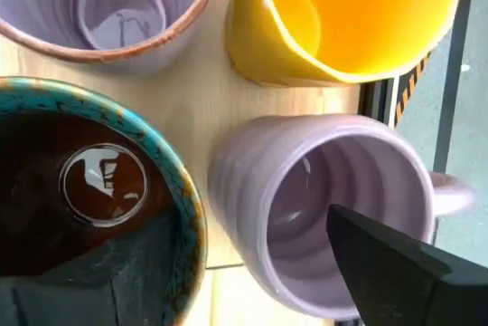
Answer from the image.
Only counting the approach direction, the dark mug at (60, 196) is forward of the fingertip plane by 2.6 inches.
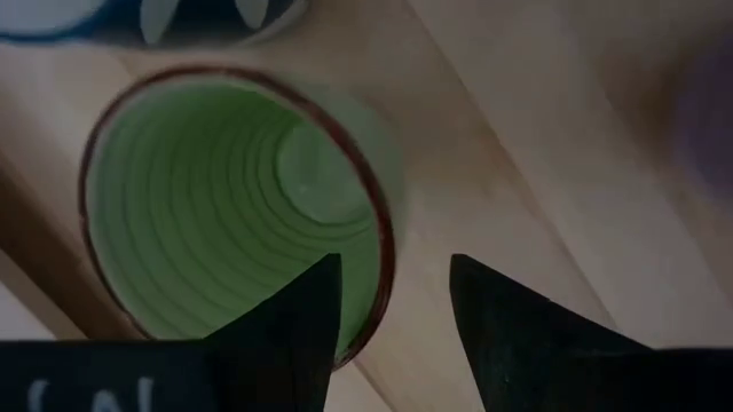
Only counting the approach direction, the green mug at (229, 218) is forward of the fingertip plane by 1.7 inches.
